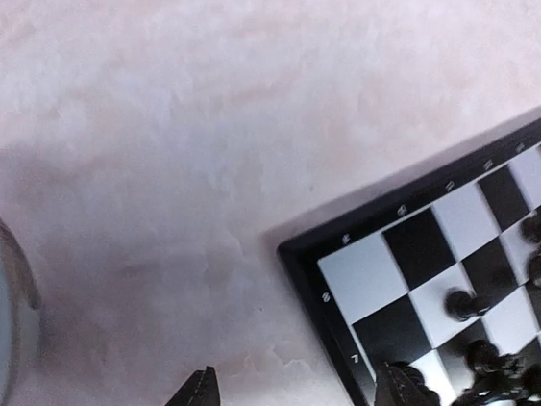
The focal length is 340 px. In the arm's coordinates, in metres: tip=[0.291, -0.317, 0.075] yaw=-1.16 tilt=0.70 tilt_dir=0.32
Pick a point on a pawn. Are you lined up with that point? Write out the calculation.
Pawn: pixel (462, 305)
Where the gripper would land if lowered vertically: (285, 353)
Error right in the image: about 0.085 m
Error up in the image: about 0.018 m
Image right, in the arm's axes = (cos(yaw), sin(yaw)) = (cos(-1.16), sin(-1.16)) = (0.399, -0.917)
Image up, in the arm's axes = (-sin(yaw), cos(yaw)) = (0.917, 0.399)
Move = error right * image right + error up * image up = 0.085 * (0.399, -0.917) + 0.018 * (0.917, 0.399) = (0.050, -0.071) m
Goal = tip + move = (0.291, -0.317) + (0.050, -0.071) = (0.341, -0.388) m
Distance to move = sqrt(0.050^2 + (-0.071)^2) = 0.087 m
Lined up (within 0.02 m)? 0.087 >= 0.02, so no
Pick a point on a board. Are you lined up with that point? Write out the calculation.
Board: pixel (373, 273)
Where the gripper would land if lowered vertically: (285, 353)
Error right in the image: about 0.039 m
Error up in the image: about 0.037 m
Image right, in the arm's axes = (cos(yaw), sin(yaw)) = (cos(-1.16), sin(-1.16)) = (0.399, -0.917)
Image up, in the arm's axes = (-sin(yaw), cos(yaw)) = (0.917, 0.399)
Move = error right * image right + error up * image up = 0.039 * (0.399, -0.917) + 0.037 * (0.917, 0.399) = (0.049, -0.021) m
Goal = tip + move = (0.291, -0.317) + (0.049, -0.021) = (0.340, -0.338) m
Distance to move = sqrt(0.049^2 + (-0.021)^2) = 0.053 m
Lined up (within 0.02 m)? 0.053 >= 0.02, so no
